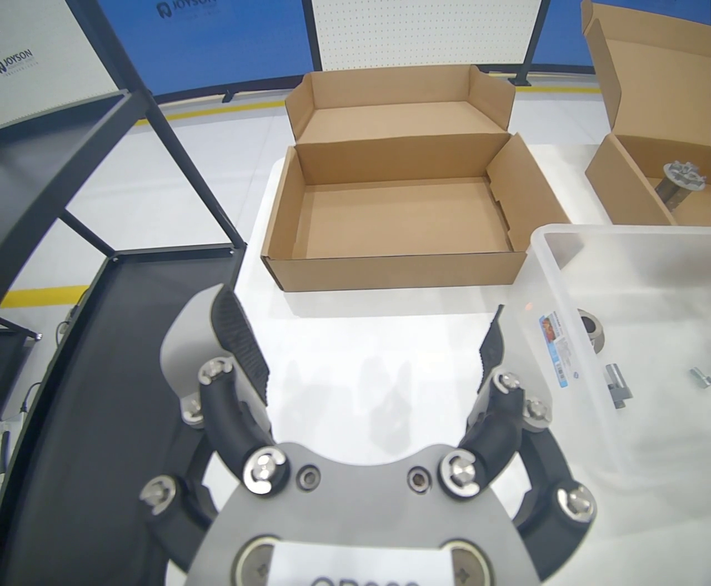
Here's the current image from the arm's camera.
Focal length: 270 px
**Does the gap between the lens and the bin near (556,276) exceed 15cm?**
yes

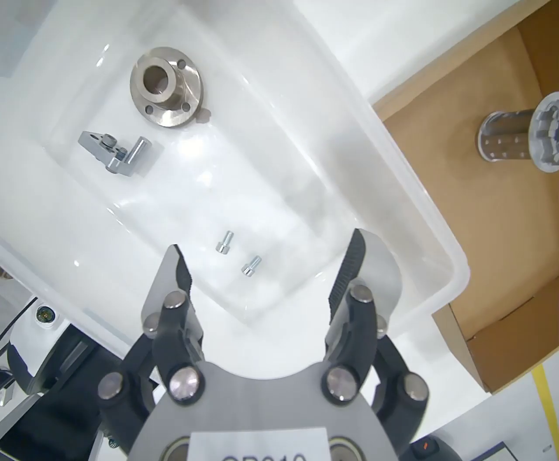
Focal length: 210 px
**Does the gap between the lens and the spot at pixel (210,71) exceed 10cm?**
yes

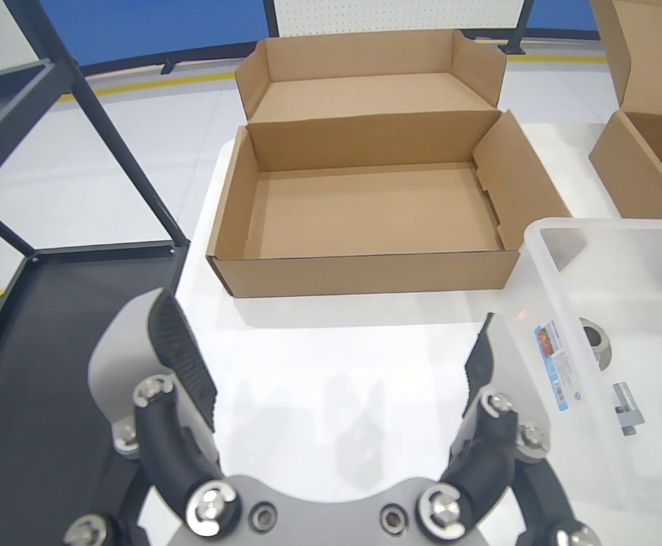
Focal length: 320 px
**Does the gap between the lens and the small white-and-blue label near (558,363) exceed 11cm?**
yes

